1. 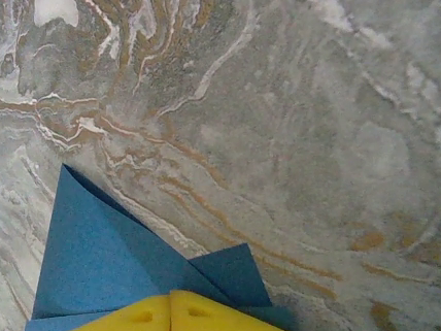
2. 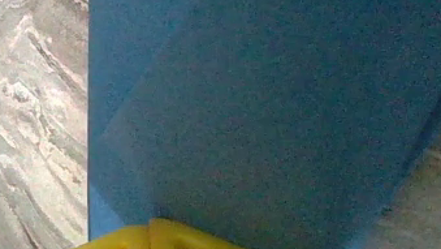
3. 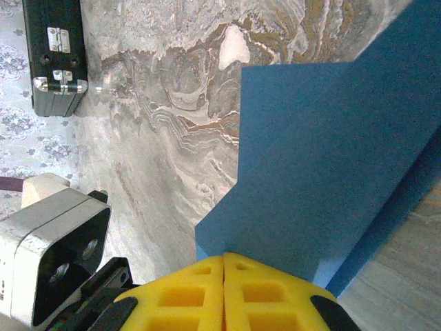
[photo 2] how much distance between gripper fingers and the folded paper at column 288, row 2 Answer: Approx. 53 mm.
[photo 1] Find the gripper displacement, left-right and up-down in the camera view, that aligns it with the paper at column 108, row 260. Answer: Left 17 mm, up 0 mm.
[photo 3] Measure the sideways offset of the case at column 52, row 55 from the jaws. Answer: Left 225 mm.
